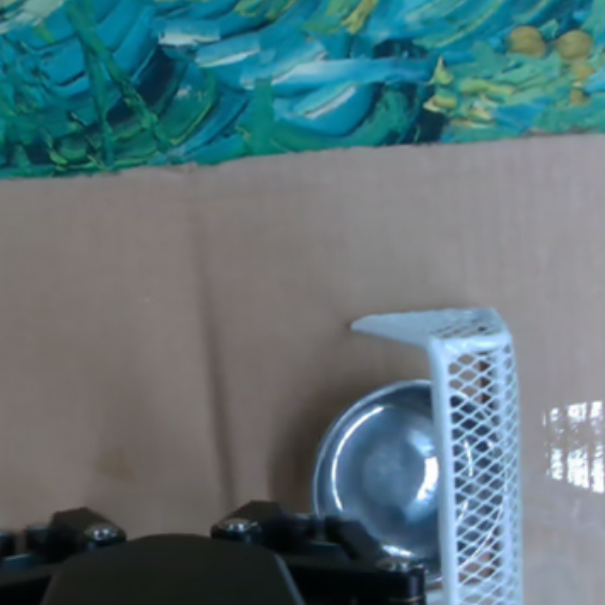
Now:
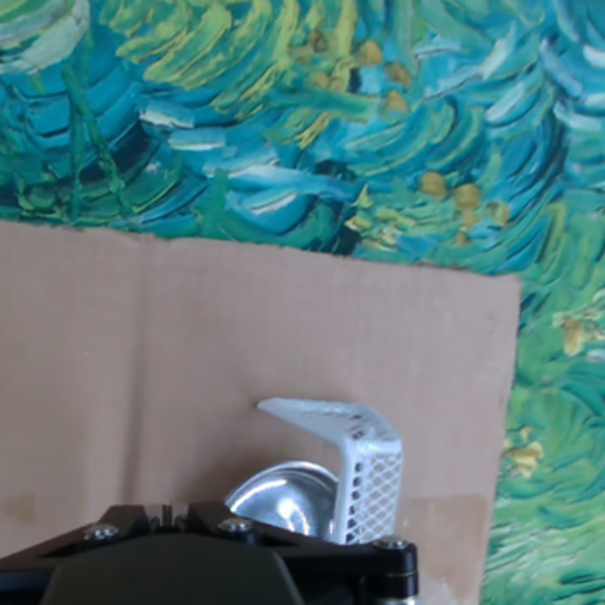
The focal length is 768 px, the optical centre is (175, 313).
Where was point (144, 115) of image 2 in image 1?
[162, 38]
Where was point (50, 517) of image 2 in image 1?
[143, 471]
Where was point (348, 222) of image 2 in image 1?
[427, 104]
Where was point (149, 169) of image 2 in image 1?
[180, 95]
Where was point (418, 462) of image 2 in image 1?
[569, 364]
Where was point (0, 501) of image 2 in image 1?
[89, 460]
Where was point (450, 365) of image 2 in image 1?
[591, 245]
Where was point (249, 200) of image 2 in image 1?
[301, 104]
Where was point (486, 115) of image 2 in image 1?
out of view
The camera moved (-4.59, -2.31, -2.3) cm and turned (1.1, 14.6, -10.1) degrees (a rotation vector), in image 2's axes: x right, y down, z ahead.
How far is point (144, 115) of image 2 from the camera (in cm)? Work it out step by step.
In image 1: (162, 38)
Lens distortion: small
Corrected for the turn = (162, 38) rotated by (-1.1, -14.6, 10.1) degrees = (12, 31)
Shift in x = 12 - 144 = -132 px
Pixels from centre = 12 - 175 = -163 px
Depth = (focal length · move right - pixels from centre · move ahead) / shift = (768 · (-4.59) - (-163) · (-2.3)) / (-132) = (-3525.12 - 374.9) / (-132) = -3900.02 / (-132) = 29.5 cm
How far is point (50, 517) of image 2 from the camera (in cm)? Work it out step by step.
In image 1: (143, 471)
Lens distortion: small
Corrected for the turn = (143, 471) rotated by (-1.1, -14.6, 10.1) degrees = (-90, 468)
Shift in x = -90 - 50 = -140 px
Pixels from centre = -90 - 175 = -265 px
Depth = (focal length · move right - pixels from centre · move ahead) / shift = (768 · (-4.59) - (-265) · (-2.3)) / (-140) = (-3525.12 - 609.5) / (-140) = -4134.62 / (-140) = 29.5 cm
